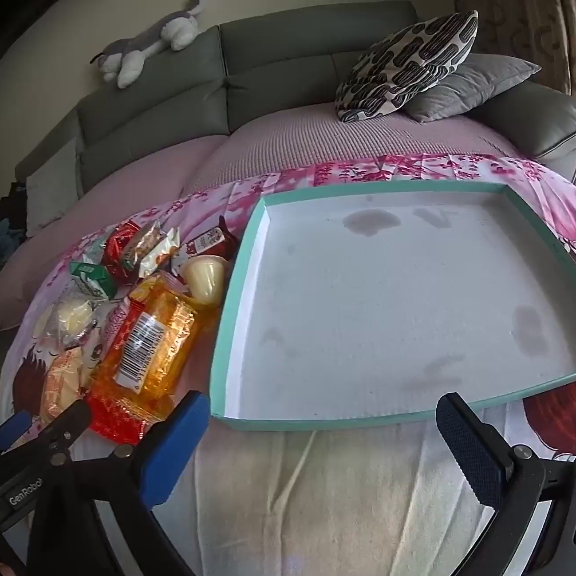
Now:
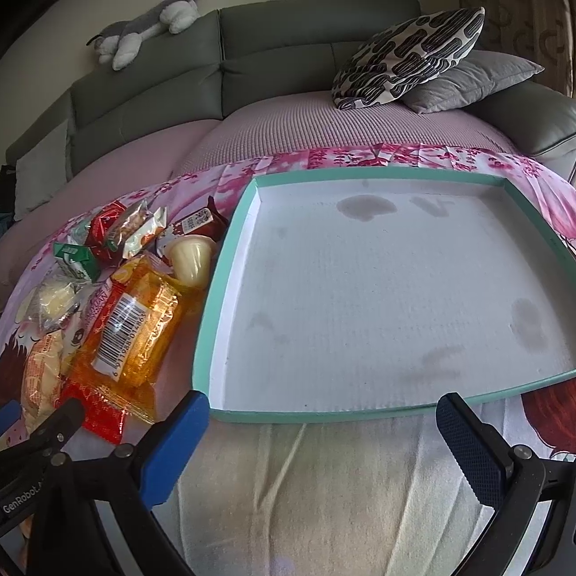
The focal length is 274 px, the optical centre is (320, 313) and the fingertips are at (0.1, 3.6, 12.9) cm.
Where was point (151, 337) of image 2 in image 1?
[169, 352]
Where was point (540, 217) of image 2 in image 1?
[542, 222]
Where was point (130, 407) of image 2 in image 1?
[151, 418]
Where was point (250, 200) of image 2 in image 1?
[259, 219]
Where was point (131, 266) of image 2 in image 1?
[148, 285]
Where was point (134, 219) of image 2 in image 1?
[148, 240]
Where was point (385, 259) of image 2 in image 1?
[391, 272]
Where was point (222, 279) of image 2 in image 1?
[235, 297]
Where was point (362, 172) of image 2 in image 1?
[366, 187]
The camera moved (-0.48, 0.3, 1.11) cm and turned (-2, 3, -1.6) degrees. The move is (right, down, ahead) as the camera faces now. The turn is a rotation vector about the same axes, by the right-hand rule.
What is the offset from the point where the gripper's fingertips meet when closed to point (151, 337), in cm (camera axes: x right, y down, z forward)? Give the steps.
Match in image 1: (169, 352)
Lens distortion: too large to triangulate
Depth by eye ≈ 14.9 cm
Right of the camera ≈ -10.8 cm
Down from the camera ≈ 1.5 cm
Offset = (right, down, depth) - fingertips = (-10.8, 1.5, 14.9) - (0.1, 3.6, 12.9) = (-10.9, -2.1, 2.0) cm
Between the fingers? no
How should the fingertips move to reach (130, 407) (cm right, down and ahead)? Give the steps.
Match in image 1: (151, 418)
Lens distortion: too large to triangulate
Depth by eye ≈ 13.9 cm
Right of the camera ≈ -12.4 cm
Down from the camera ≈ 6.2 cm
Offset = (right, down, depth) - fingertips = (-12.4, 6.2, 13.9) - (0.1, 3.6, 12.9) = (-12.5, 2.6, 1.0) cm
Between the fingers? no
